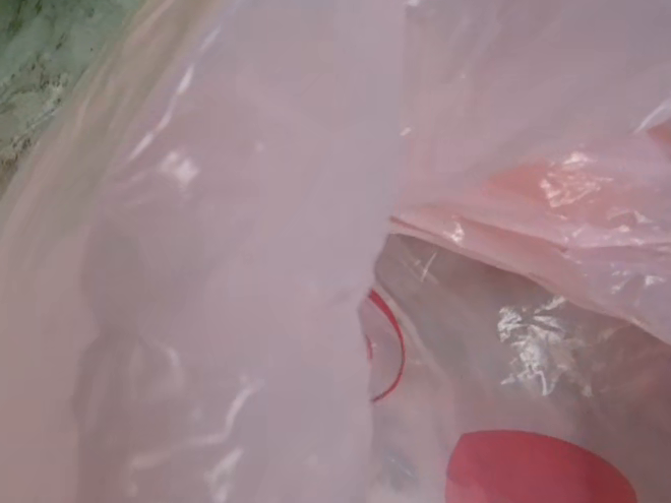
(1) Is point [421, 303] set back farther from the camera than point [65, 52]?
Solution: no
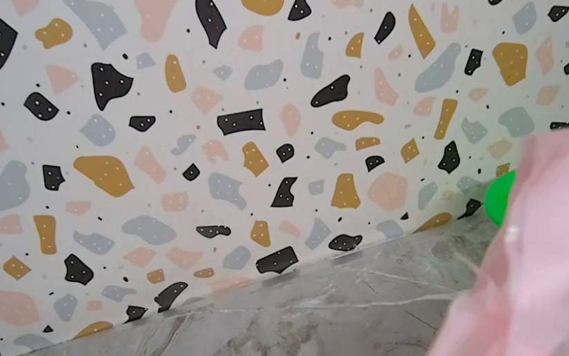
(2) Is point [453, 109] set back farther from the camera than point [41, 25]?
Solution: yes
